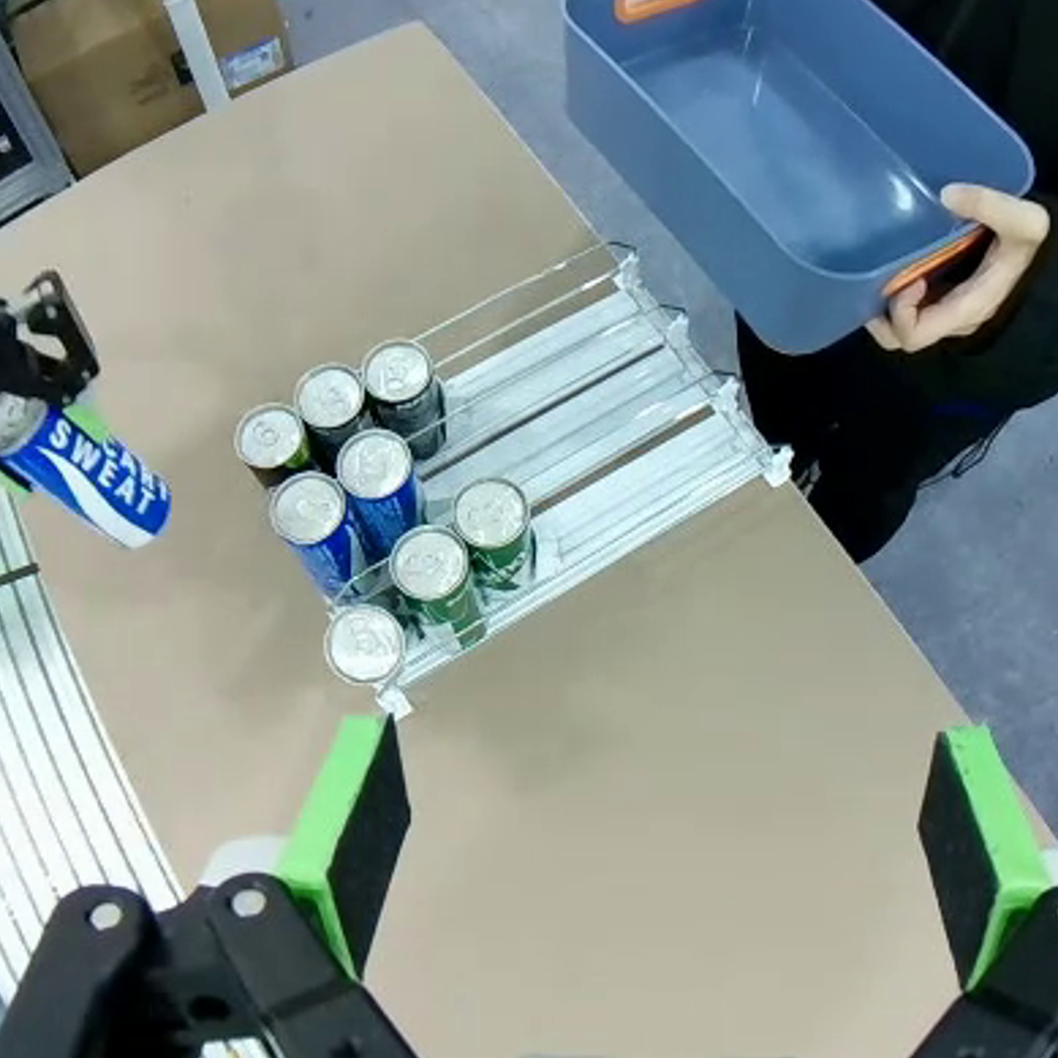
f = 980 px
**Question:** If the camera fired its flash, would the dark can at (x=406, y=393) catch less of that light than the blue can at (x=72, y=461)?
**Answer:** yes

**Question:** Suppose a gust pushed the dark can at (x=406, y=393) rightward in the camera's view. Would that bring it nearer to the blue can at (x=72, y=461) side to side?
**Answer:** no

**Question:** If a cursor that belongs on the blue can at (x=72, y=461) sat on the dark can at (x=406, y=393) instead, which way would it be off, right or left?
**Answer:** right

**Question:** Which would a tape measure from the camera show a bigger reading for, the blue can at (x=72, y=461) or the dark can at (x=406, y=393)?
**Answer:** the dark can

